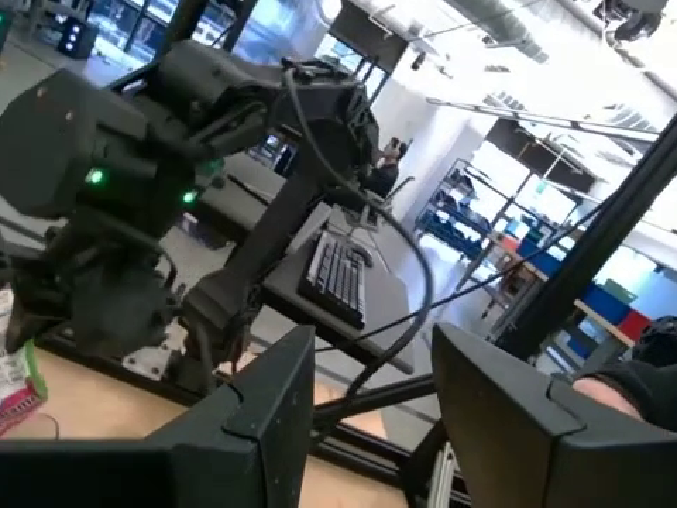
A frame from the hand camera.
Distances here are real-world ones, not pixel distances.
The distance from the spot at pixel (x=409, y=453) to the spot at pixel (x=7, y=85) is 4.442 metres.
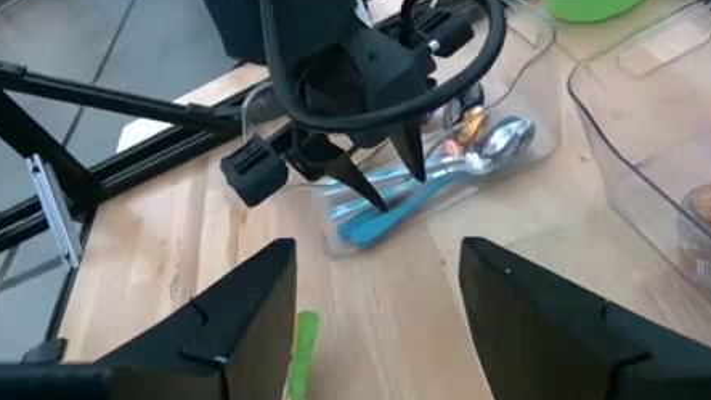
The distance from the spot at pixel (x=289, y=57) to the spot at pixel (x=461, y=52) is 0.397 metres.
